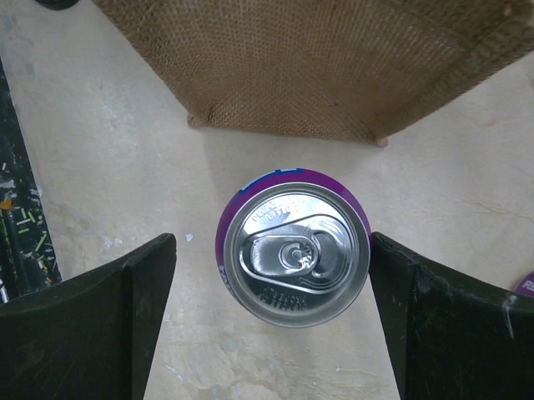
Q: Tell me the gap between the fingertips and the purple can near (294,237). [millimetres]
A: 30
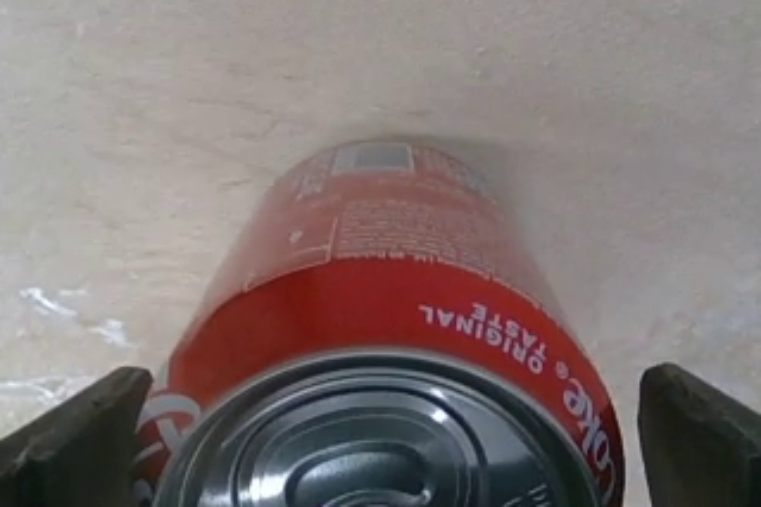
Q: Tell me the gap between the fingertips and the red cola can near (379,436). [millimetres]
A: 45
